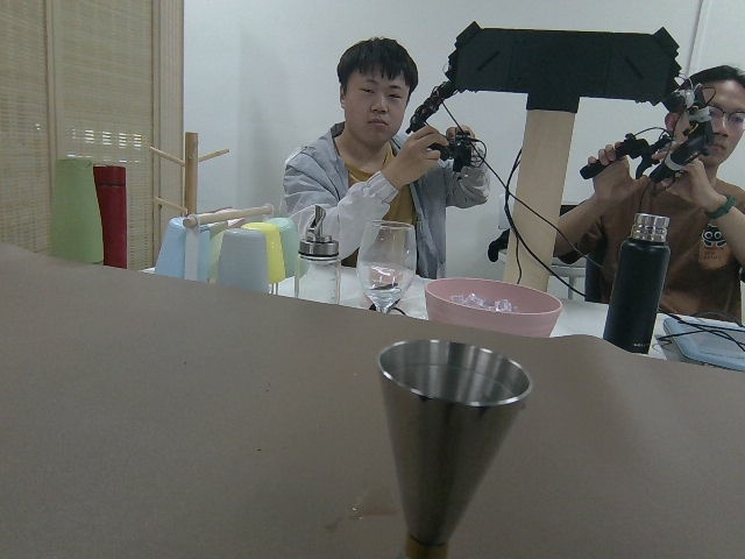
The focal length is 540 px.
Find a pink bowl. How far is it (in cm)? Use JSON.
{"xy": [544, 315], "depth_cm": 70.9}
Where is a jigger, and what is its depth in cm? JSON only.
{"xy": [438, 460], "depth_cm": 15.5}
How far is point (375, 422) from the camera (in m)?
0.369
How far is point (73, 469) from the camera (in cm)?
28.9
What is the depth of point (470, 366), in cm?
18.4
